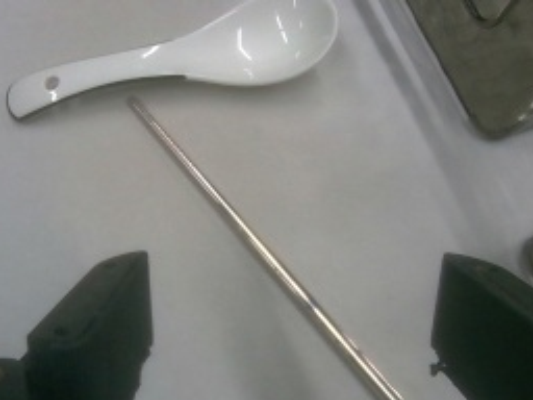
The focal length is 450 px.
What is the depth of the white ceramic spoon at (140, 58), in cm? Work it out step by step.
Actual span ≈ 12.0 cm
Edges: (33, 73), (337, 31)
Apparent span = sqrt((337 - 33)^2 + (73 - 31)^2) = 307 px
Depth = focal length * actual span / apparent span = 450 * 12.0 / 307 = 17.6 cm
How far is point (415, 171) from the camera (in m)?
0.193
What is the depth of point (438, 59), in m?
0.208
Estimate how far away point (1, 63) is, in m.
0.185
